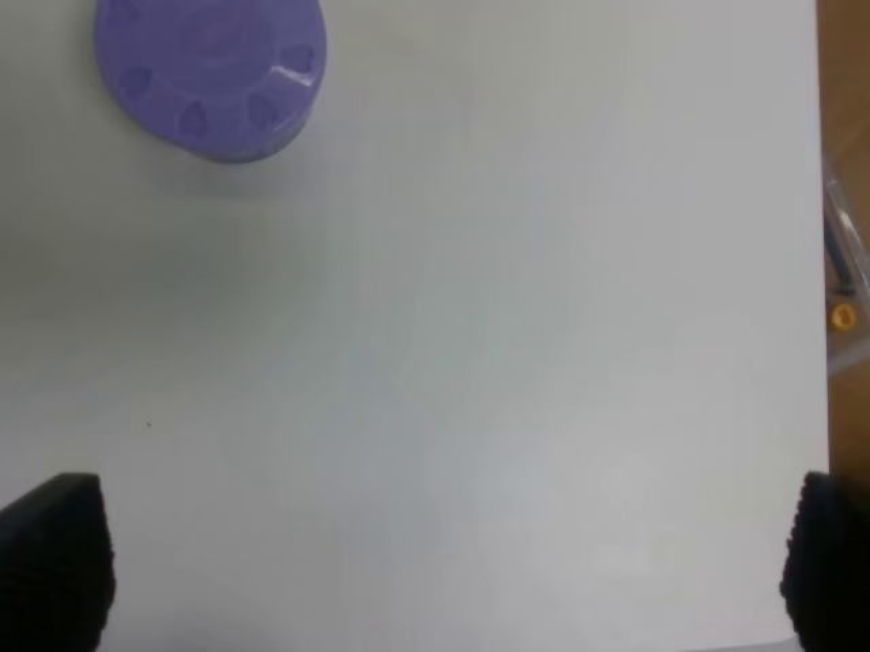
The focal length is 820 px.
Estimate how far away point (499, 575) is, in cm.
34.2
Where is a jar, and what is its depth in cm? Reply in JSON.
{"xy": [211, 75], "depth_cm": 27.6}
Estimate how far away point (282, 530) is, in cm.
33.3
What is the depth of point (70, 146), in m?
0.328
